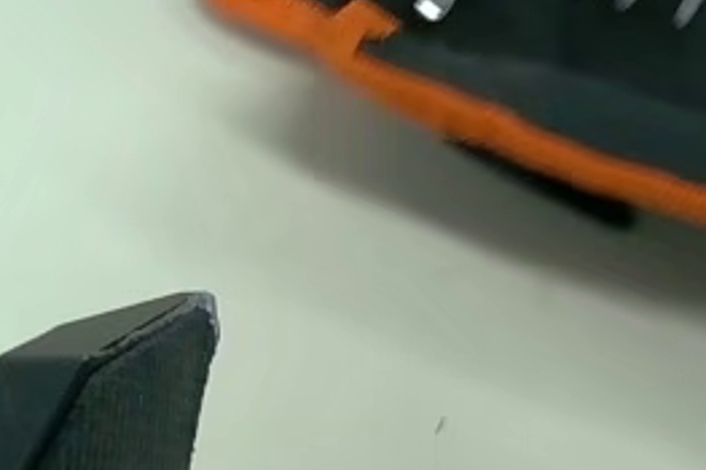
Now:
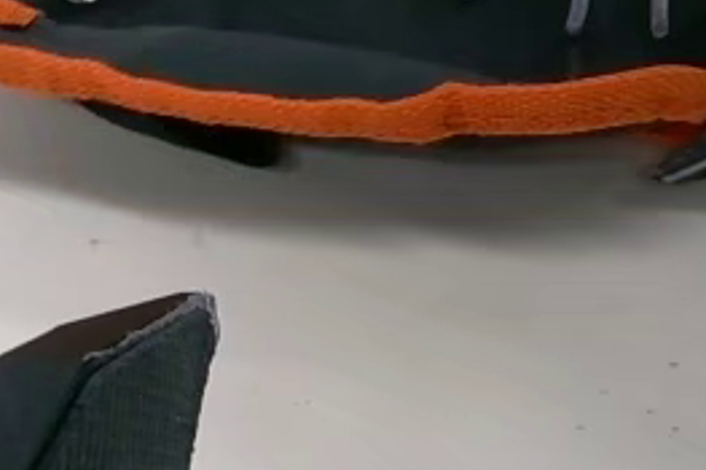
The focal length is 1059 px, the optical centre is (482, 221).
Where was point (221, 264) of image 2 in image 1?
[560, 319]
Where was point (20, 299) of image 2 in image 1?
[373, 323]
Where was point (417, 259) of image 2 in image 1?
out of view
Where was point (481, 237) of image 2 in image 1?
out of view
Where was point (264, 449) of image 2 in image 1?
out of view
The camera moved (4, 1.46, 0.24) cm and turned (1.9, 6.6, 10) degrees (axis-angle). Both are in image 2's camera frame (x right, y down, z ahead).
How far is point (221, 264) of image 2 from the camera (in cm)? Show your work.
Match in image 1: (560, 319)
Lens distortion: small
With the camera's turn undone = (560, 319) rotated by (-1.9, -6.6, -10) degrees = (457, 350)
Disparity in x = 457 − 221 = 236 px
Pixels from centre = 457 − 482 = -25 px
Depth = (focal length × move right − pixels from centre × move ahead) ÷ disparity = (1059 × 4 − (-25) × 0.24) ÷ 236 = (4236 − (-6)) ÷ 236 = 4242 ÷ 236 = 18.0 cm
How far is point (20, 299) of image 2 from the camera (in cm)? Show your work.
Match in image 1: (373, 323)
Lens distortion: small
With the camera's turn undone = (373, 323) rotated by (-1.9, -6.6, -10) degrees = (271, 389)
Disparity in x = 271 − 20 = 251 px
Pixels from centre = 271 − 482 = -211 px
Depth = (focal length × move right − pixels from centre × move ahead) ÷ disparity = (1059 × 4 − (-211) × 0.24) ÷ 251 = (4236 − (-50.64)) ÷ 251 = 4286.64 ÷ 251 = 17.1 cm
